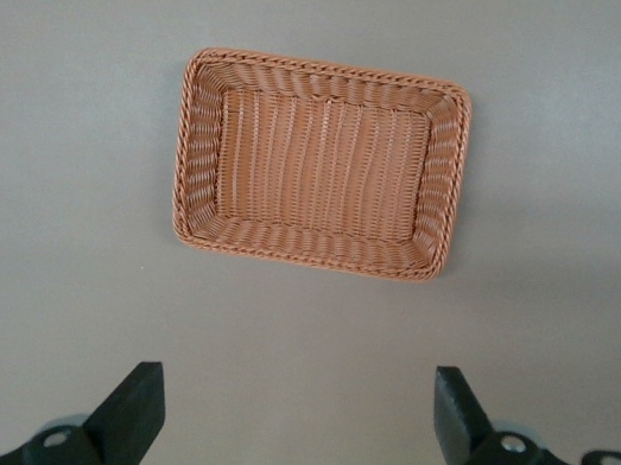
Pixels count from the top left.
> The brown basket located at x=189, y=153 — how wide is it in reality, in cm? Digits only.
24.5
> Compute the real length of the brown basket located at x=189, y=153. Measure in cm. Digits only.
34.7
